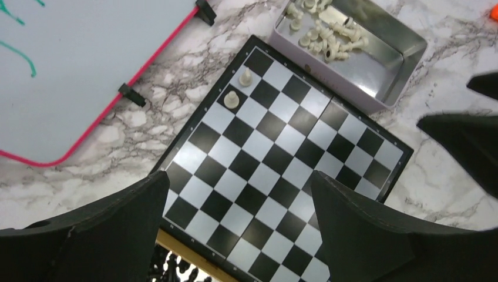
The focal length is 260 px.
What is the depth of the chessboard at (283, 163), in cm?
34.7
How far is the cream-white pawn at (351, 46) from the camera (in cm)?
36.4
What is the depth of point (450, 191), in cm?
38.0
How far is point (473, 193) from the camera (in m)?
0.383
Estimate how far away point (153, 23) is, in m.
0.305
